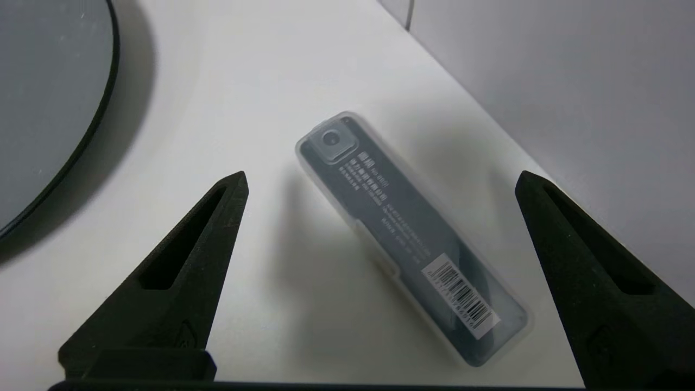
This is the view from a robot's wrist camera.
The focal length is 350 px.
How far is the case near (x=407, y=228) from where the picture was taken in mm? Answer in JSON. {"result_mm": 147}
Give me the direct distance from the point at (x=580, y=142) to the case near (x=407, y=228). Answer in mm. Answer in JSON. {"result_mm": 89}
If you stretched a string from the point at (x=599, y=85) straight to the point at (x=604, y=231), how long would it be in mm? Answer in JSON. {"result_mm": 75}
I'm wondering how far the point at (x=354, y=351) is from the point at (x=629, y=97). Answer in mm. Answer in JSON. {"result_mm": 149}
